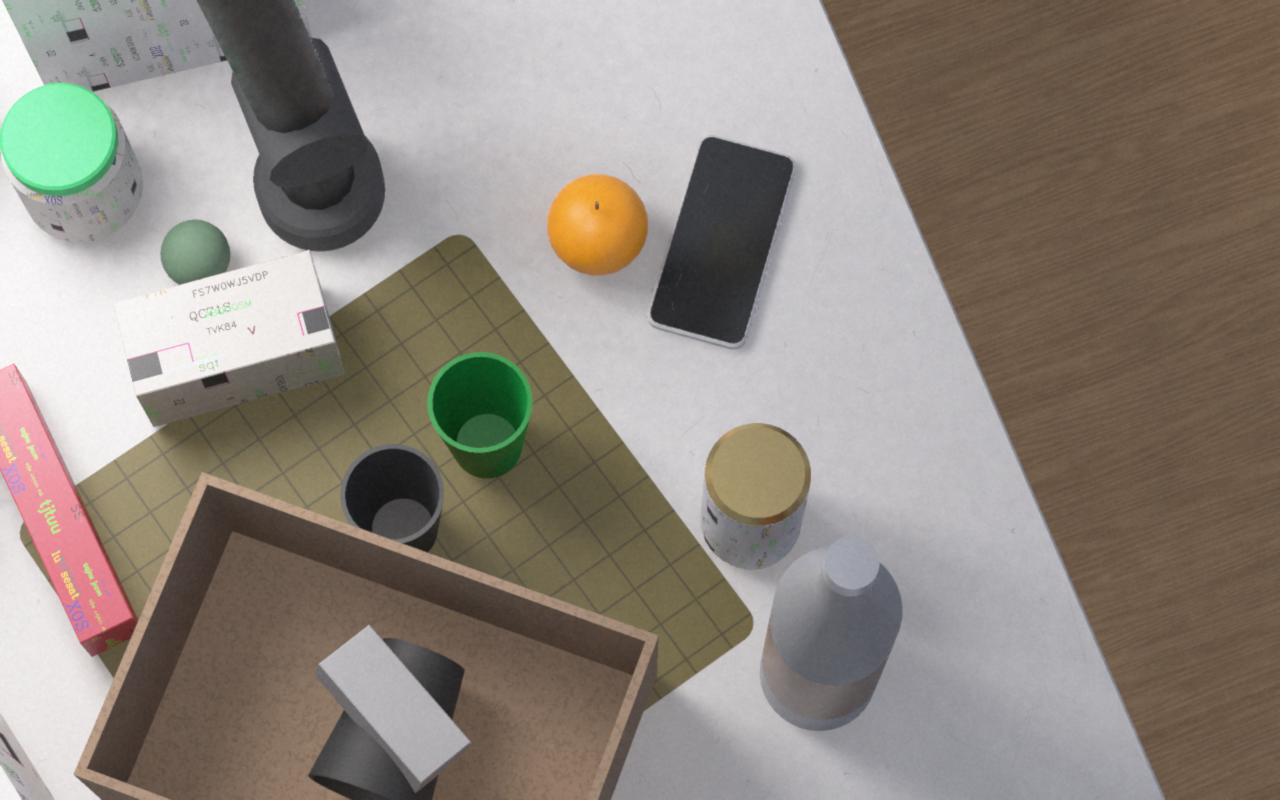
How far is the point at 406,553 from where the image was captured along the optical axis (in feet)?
5.78

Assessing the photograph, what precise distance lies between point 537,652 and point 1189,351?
956 mm

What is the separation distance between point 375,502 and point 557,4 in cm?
38.1

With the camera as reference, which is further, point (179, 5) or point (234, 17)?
point (179, 5)

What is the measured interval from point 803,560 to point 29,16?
618 mm

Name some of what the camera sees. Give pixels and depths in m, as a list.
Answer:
- block (392, 707): 1.766 m
- ball (194, 251): 1.898 m

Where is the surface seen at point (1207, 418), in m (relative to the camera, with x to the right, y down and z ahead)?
(0.510, 0.017, 2.589)

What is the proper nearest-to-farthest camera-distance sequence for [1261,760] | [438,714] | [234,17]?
[234,17] → [438,714] → [1261,760]

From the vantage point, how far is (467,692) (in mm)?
1856

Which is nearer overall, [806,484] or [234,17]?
[234,17]

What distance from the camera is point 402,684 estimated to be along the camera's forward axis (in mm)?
1773

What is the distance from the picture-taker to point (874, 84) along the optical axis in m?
2.68

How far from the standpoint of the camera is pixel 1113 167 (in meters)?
2.66

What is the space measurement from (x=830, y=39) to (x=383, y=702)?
1.869 feet

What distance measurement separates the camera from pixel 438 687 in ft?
5.88

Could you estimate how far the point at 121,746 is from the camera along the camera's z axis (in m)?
1.79

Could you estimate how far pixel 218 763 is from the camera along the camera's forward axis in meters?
1.84

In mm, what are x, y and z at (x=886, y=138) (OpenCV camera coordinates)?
(228, -242, 2667)
